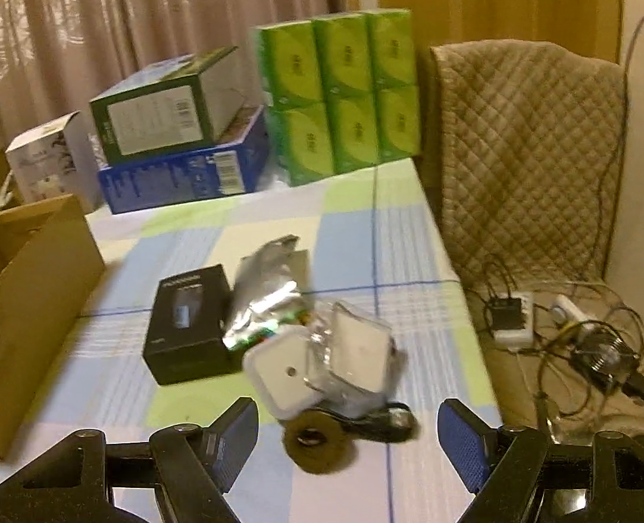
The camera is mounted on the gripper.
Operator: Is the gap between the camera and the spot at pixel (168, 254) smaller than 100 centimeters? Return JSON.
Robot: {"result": true}
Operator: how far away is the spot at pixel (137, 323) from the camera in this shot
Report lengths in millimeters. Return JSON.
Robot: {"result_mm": 501}
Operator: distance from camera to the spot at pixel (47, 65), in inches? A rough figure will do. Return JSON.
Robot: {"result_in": 59}
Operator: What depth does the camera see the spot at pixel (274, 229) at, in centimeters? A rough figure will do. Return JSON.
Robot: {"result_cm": 62}
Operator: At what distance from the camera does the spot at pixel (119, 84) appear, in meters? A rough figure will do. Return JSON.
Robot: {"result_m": 0.70}
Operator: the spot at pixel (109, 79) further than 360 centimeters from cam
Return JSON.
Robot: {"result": false}
